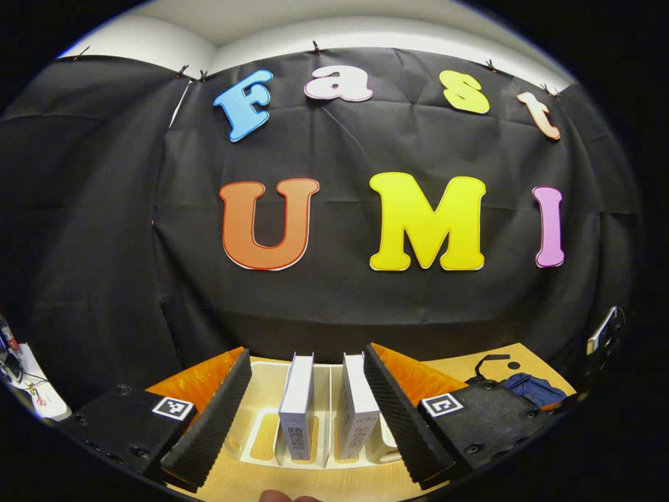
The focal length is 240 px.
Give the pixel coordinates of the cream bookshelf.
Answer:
(260,442)

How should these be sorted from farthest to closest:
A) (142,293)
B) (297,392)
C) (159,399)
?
(142,293), (297,392), (159,399)

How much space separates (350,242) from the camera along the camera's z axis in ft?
1.821

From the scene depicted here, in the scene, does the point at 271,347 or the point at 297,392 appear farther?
the point at 271,347

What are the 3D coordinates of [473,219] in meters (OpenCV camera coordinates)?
(0.358, -0.092, 0.506)

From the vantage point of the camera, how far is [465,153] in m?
0.492

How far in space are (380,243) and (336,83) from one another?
56.5 centimetres

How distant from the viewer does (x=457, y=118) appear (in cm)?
48.2

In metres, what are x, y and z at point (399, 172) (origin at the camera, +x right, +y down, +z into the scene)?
(0.165, -0.218, 0.521)

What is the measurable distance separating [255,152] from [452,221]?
558 millimetres

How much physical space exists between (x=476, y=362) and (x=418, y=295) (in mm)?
356

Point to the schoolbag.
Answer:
[531,388]

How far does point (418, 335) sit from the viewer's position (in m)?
0.562

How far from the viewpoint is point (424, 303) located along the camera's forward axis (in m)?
0.548

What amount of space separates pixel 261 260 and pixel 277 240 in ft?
0.238

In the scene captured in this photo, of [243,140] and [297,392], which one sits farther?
[243,140]

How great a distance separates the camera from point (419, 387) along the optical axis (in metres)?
0.090

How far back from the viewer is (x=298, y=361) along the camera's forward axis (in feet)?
0.951

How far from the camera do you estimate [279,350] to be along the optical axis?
60.9 centimetres
